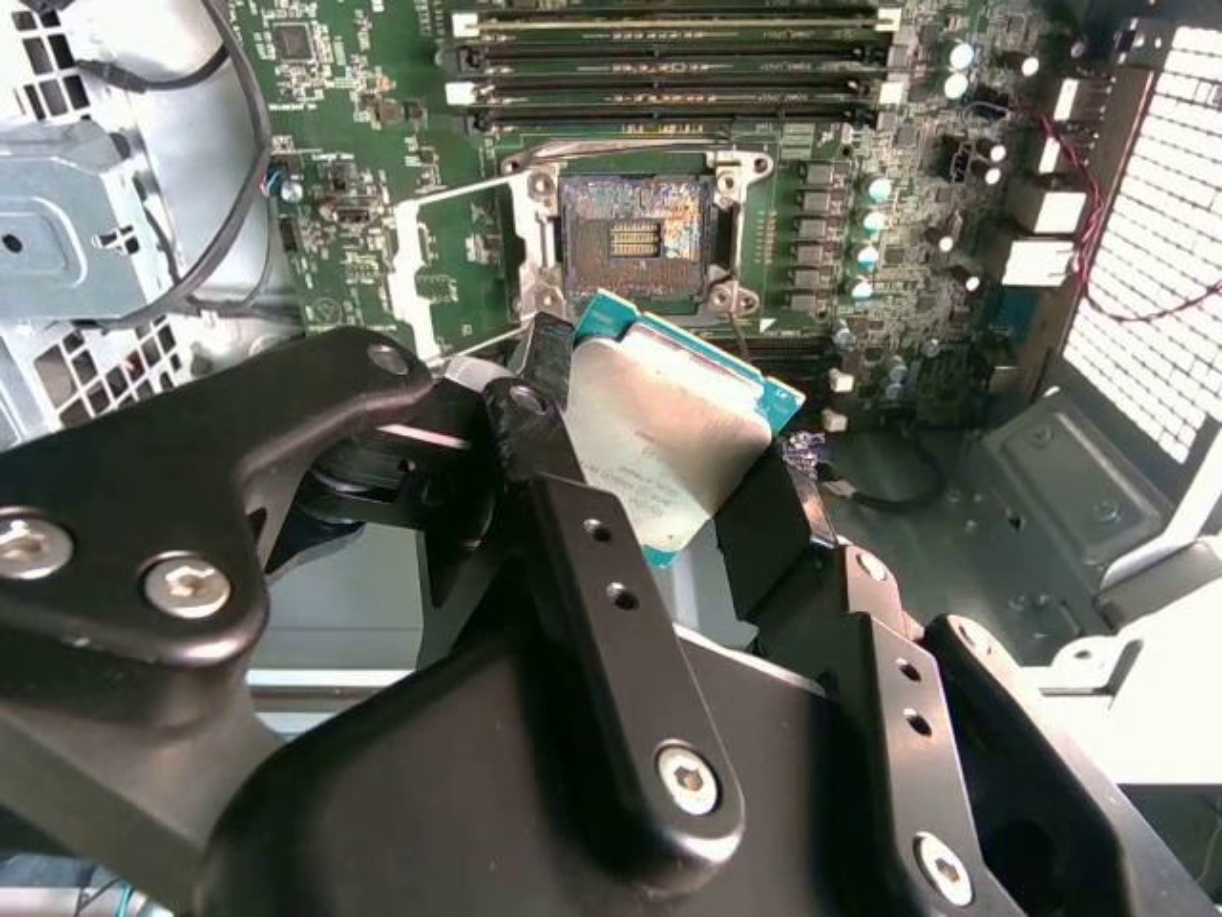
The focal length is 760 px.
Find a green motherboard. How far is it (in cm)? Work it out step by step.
Position in the image: (778, 170)
Edges: (281, 212), (997, 212)
Apparent size = 997 - 281 = 716 px
Real size ≈ 28.2 cm
Depth = focal length × real size / apparent size = 760 × 28.2 / 716 = 29.9 cm
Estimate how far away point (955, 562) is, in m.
0.278
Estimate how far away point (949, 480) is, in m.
0.317
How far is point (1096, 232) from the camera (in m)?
0.265
